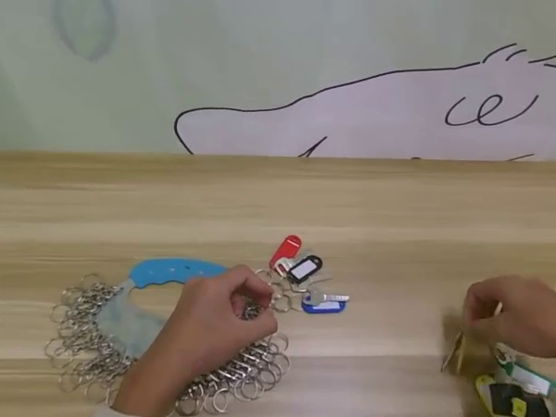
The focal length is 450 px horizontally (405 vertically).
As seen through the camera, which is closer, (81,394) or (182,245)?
(81,394)

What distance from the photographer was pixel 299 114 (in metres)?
0.575

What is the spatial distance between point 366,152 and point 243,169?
0.180 meters

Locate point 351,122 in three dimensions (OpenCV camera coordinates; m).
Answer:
(0.097, -0.126, 0.589)

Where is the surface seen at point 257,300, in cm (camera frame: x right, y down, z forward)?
(-2.2, 10.4, 47.7)

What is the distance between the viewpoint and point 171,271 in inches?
20.58

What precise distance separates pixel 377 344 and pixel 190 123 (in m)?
0.370

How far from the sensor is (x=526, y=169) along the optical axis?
662 mm

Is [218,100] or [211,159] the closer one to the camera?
[218,100]

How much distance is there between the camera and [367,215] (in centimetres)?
59.4

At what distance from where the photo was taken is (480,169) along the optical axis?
657 mm

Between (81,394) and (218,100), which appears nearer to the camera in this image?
(81,394)

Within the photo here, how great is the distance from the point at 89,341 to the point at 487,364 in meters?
0.410

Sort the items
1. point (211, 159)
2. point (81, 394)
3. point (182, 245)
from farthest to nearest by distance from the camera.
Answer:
point (211, 159) → point (182, 245) → point (81, 394)

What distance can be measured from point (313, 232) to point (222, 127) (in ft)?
0.637

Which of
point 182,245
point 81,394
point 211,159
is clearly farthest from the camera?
point 211,159

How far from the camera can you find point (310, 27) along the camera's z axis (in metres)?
0.446

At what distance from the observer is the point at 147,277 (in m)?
0.514

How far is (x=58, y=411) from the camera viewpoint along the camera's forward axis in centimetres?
43.7

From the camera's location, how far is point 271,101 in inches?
21.54

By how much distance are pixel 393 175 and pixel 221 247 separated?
0.267 meters

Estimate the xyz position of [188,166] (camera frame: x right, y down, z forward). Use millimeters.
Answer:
(-122, -63, 611)

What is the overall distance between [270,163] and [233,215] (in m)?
0.103
